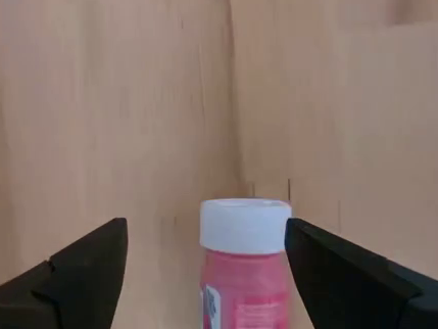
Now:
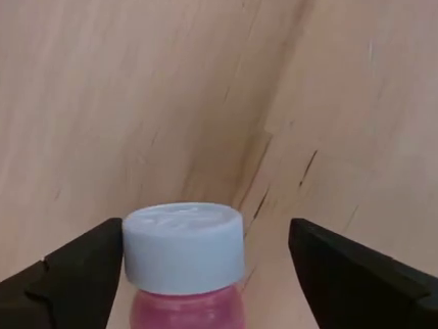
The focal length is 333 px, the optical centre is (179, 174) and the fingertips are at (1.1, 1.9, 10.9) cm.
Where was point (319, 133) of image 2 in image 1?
[285, 165]
